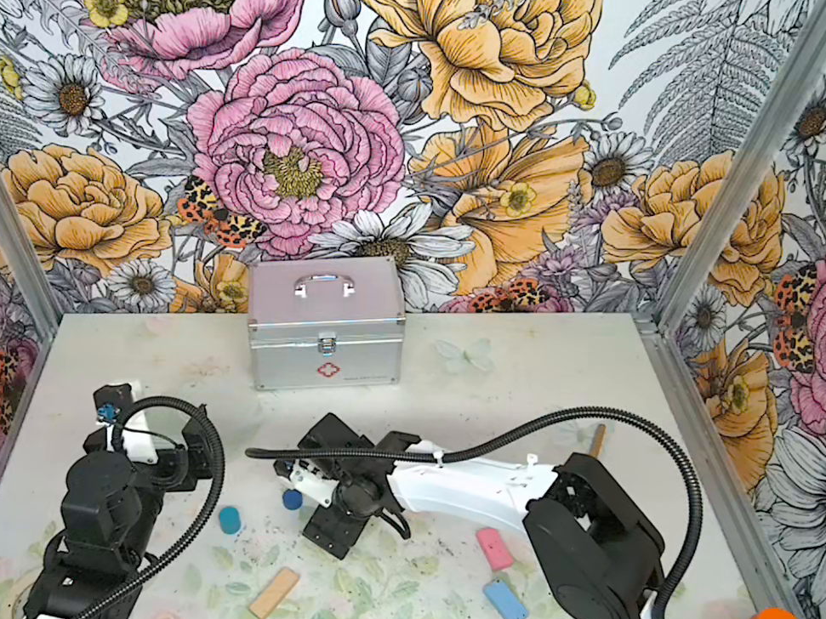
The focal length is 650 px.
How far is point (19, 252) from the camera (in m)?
1.108
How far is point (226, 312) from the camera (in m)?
1.254
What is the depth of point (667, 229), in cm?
113.2
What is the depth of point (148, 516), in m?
0.650
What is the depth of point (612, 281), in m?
1.226
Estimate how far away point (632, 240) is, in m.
1.153
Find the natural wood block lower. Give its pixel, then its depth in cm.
(269, 598), 87.6 cm
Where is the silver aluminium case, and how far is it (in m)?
(321, 326), 1.035 m
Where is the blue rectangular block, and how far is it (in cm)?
(515, 616), 85.6 cm
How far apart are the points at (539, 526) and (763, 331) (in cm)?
73.1
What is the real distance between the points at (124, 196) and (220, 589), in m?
0.641
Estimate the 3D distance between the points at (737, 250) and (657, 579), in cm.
74.6
